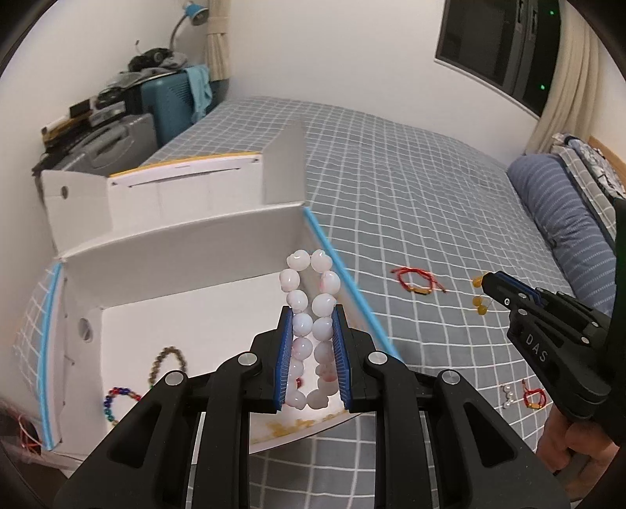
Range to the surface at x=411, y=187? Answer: It's about 0.646 meters away.
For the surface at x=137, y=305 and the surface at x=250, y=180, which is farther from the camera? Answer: The farther one is the surface at x=250, y=180.
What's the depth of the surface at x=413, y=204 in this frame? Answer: About 0.579 meters.
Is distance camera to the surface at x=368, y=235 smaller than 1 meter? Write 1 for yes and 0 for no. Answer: 1
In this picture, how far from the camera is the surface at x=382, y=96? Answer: About 0.910 meters from the camera.
